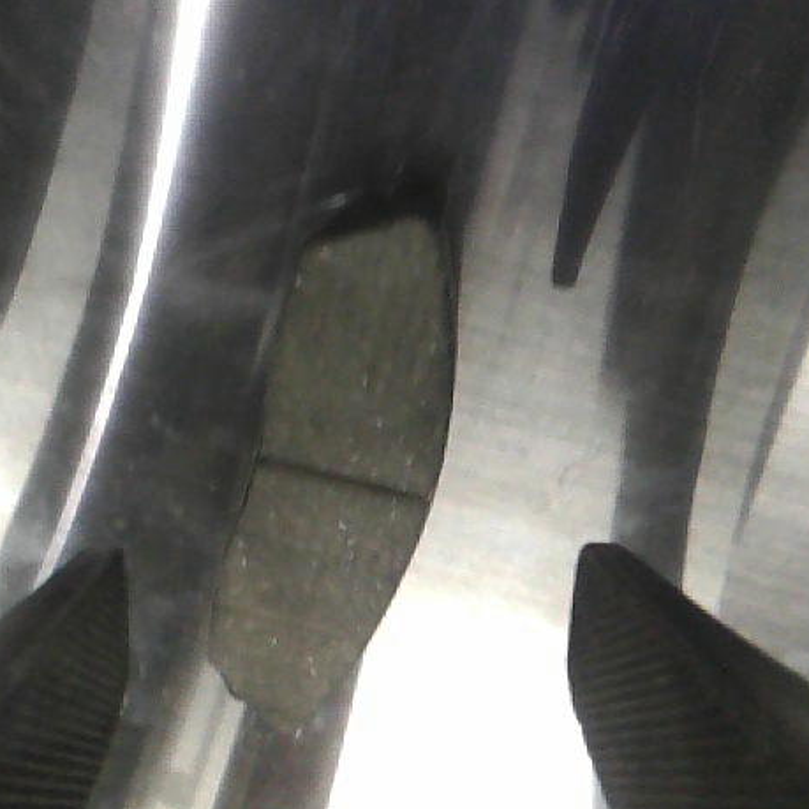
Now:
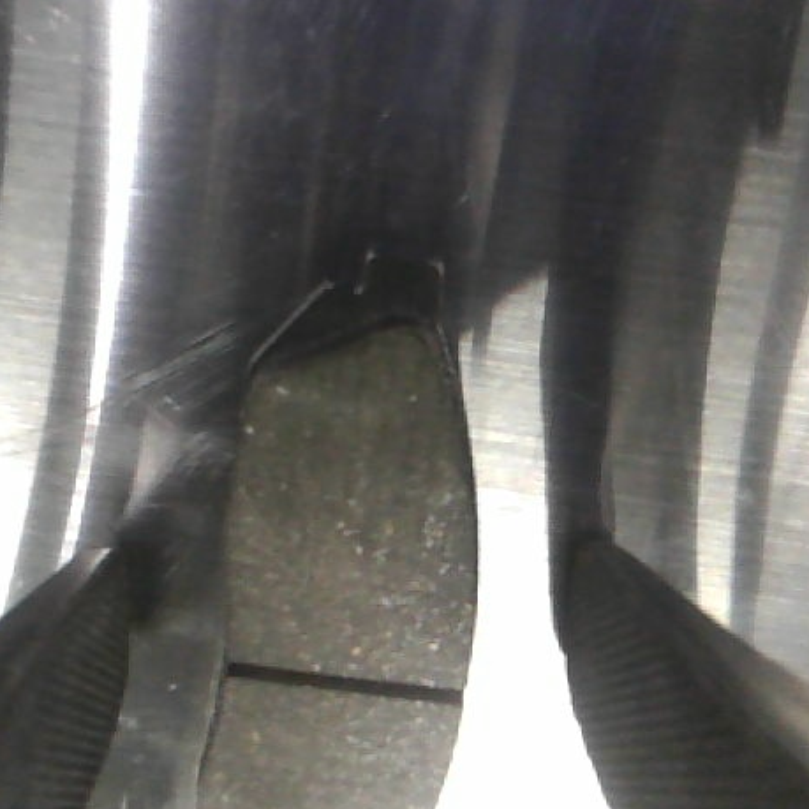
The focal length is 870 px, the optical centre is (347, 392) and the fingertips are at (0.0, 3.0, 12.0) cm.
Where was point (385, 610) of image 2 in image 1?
[377, 429]
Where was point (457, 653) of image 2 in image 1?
[425, 467]
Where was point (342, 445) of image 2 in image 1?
[363, 300]
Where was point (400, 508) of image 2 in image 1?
[398, 353]
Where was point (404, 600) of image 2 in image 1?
[392, 423]
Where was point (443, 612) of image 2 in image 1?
[419, 435]
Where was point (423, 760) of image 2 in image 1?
[392, 548]
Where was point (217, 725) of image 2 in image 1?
[245, 505]
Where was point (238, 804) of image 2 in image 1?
[253, 567]
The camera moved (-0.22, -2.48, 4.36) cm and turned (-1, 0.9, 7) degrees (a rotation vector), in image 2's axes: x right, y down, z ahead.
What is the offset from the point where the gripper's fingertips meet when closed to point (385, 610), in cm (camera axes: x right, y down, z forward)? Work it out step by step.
Same point in image 1: (377, 429)
Lens distortion: small
With the camera's turn undone = (377, 429) rotated by (1, -0.9, -7) degrees = (367, 411)
Disparity in y = 411 − 610 = -199 px
Pixels from centre = 411 − 392 = 19 px
Depth = (focal length × move down − pixels from centre × move ahead) / disparity = (870 × (-2.48) − 19 × 4.36) / (-199) = (-2157.6 − 82.84) / (-199) = -2240.44 / (-199) = 11.3 cm
Right of the camera = (x − centre x) × depth / focal length = (385 − 347) × 11.3 / 870 = 0.5 cm
Down from the camera = (y − centre y) × depth / focal length = (610 − 392) × 11.3 / 870 = 2.8 cm
From the fingertips = (right, down, depth) − fingertips = (0.5, 2.8, 11.3) − (0.0, 3.0, 12.0) = (0.5, -0.2, -0.7) cm
Between the fingers? yes
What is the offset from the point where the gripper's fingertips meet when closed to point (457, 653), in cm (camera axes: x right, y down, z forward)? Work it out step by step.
Same point in image 1: (425, 467)
Lens distortion: small
With the camera's turn undone = (425, 467) rotated by (1, -0.9, -7) degrees = (419, 442)
Disparity in y = 442 − 653 = -211 px
Pixels from centre = 442 − 392 = 50 px
Depth = (focal length × move down − pixels from centre × move ahead) / disparity = (870 × (-2.48) − 50 × 4.36) / (-211) = (-2157.6 − 218) / (-211) = -2375.6 / (-211) = 11.3 cm
Right of the camera = (x − centre x) × depth / focal length = (457 − 347) × 11.3 / 870 = 1.4 cm
Down from the camera = (y − centre y) × depth / focal length = (653 − 392) × 11.3 / 870 = 3.4 cm
From the fingertips = (right, down, depth) − fingertips = (1.4, 3.4, 11.3) − (0.0, 3.0, 12.0) = (1.4, 0.4, -0.7) cm
Between the fingers? yes
